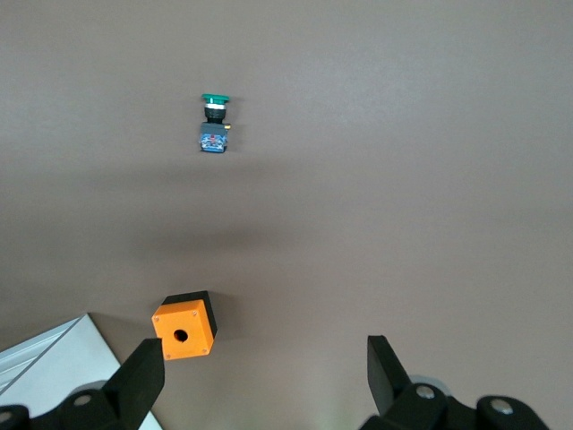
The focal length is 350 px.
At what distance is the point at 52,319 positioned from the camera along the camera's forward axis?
593 millimetres

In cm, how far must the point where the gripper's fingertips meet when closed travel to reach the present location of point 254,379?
51.5

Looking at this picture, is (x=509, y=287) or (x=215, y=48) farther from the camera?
(x=509, y=287)

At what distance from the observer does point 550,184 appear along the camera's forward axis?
51.6cm

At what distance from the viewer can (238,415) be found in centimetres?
64.3

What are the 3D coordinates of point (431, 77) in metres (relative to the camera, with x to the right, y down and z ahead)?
(0.200, -0.194, 0.480)

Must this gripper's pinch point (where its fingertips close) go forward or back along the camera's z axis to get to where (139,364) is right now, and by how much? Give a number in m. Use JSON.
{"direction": "back", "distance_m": 0.039}

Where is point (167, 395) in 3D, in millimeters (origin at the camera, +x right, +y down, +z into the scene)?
(-222, 330, 633)

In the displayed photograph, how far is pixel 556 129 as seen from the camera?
49.5cm

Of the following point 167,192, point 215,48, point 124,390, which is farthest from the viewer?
point 167,192

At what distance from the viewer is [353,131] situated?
0.501 metres

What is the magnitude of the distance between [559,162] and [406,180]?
224 mm

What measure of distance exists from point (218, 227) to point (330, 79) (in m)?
0.276

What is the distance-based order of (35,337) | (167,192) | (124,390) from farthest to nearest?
(35,337) → (167,192) → (124,390)

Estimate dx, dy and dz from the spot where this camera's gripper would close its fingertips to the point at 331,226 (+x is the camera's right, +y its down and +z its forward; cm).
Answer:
(7.8, -4.5, 37.7)

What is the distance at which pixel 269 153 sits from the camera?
51.2 centimetres

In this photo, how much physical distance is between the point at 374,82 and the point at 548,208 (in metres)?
0.331

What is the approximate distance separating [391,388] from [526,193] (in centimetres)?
53.0

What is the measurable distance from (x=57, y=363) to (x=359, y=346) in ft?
1.522

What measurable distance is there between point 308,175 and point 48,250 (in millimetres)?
438

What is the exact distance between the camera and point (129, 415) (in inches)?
4.62

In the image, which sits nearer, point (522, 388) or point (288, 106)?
point (288, 106)

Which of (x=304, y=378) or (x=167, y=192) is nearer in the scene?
(x=167, y=192)

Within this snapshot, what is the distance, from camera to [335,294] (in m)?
0.571

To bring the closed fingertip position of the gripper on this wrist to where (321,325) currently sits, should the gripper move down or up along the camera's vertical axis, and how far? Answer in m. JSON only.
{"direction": "down", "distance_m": 0.126}

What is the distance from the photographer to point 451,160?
1.672ft

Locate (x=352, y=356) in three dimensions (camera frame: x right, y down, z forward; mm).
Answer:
(111, 246, 603)
